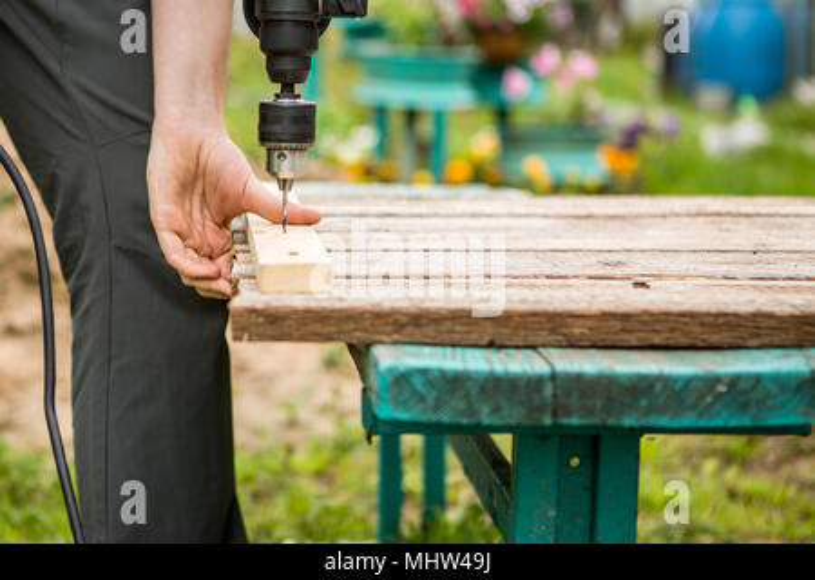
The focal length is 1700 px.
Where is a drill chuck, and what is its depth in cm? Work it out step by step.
Pixel: (288, 122)
Opposite edges: (259, 125), (316, 122)
Span in the image = sqrt((316 - 259)^2 + (125 - 122)^2) = 57 px
Real span: about 4.3 cm
Depth = focal length * real span / span in the image = 1700 * 4.3 / 57 = 128.2 cm
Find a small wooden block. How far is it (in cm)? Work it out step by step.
Pixel: (288, 258)
Opposite edges: (247, 229), (330, 289)
Span in the image = sqrt((330 - 247)^2 + (289 - 229)^2) = 102 px
Real span: about 7.3 cm
Depth = focal length * real span / span in the image = 1700 * 7.3 / 102 = 121.7 cm
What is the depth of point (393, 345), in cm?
118.3
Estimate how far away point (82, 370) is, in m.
1.549
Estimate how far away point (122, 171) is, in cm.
149.0
